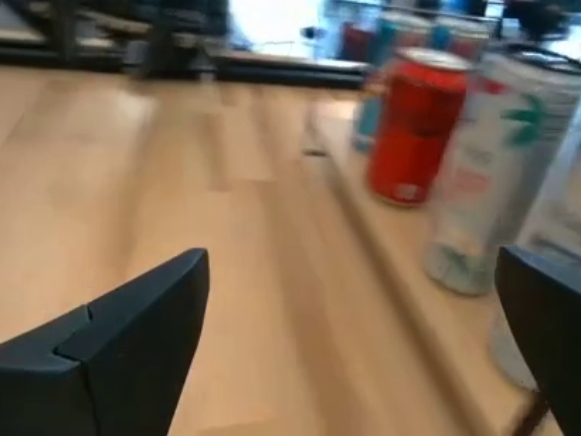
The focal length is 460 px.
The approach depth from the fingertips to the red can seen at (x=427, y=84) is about 0.246 metres.
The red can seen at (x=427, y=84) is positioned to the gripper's right.
